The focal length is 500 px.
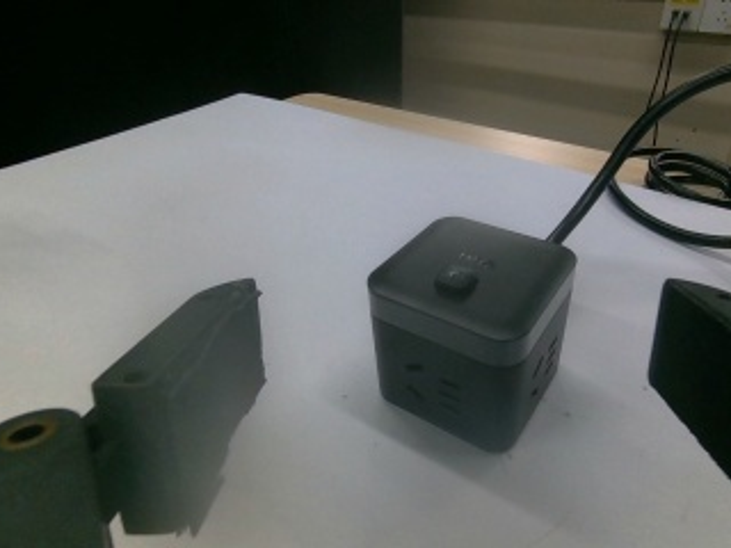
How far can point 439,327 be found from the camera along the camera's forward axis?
0.156m

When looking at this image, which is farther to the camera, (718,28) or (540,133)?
(540,133)

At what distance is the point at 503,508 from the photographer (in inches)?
6.24

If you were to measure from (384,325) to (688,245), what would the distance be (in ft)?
0.664

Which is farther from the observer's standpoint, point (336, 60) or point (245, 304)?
point (336, 60)

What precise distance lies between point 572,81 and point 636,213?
1205 mm

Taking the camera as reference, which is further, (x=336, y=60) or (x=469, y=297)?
(x=336, y=60)

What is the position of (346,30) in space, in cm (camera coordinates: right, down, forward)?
(-4.3, -56.6, 115.9)

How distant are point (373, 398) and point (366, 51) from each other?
3.972 feet

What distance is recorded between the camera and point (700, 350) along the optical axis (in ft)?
0.272

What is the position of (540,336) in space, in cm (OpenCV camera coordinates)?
(5.7, 2.0, 15.7)

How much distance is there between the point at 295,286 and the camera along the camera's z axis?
0.271m

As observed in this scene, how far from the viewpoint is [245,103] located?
0.555 meters

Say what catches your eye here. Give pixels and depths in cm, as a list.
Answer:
- black cube power strip [474,329]: 14.8 cm

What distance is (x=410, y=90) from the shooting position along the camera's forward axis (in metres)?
1.678

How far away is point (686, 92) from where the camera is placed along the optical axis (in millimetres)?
204

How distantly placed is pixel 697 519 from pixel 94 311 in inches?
11.02

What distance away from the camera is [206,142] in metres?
0.467
